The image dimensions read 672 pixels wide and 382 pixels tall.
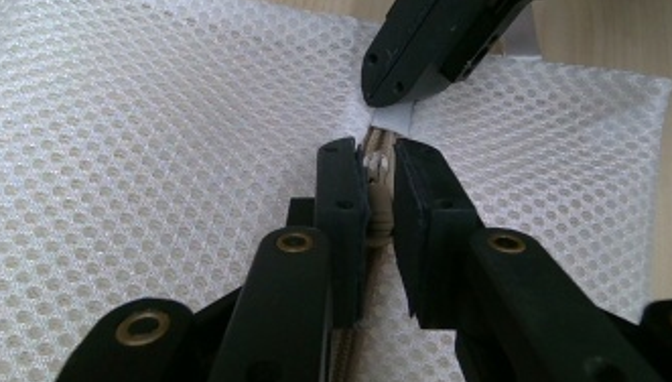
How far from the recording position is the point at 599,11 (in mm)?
158

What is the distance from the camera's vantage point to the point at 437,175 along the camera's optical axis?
77mm

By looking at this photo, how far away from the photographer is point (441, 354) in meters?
0.110

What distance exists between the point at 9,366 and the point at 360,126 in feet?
0.330

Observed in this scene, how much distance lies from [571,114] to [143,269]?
12.7 centimetres

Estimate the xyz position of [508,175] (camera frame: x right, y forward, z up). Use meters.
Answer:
(0.051, 0.128, 0.005)

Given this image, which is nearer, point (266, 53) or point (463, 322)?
point (463, 322)

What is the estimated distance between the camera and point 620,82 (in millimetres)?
126

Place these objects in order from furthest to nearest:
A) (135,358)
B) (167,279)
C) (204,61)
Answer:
(204,61)
(167,279)
(135,358)

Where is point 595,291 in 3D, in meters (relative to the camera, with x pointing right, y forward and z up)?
(0.072, 0.121, -0.028)

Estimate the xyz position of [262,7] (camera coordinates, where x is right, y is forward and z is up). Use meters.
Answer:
(-0.023, 0.136, 0.057)

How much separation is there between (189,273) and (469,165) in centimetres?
8.2

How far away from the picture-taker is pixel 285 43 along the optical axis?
0.439 ft

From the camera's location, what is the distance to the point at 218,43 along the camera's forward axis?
13.1 centimetres

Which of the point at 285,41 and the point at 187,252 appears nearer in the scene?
the point at 187,252

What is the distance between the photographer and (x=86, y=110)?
117 mm

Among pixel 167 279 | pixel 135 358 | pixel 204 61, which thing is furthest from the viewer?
pixel 204 61

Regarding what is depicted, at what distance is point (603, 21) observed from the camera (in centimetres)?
15.7

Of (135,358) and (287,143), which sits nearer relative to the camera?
(135,358)

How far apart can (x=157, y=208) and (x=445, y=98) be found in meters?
0.088

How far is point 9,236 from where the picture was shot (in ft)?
0.344

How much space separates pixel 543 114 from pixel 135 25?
12.5 centimetres

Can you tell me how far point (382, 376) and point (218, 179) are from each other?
0.064 metres
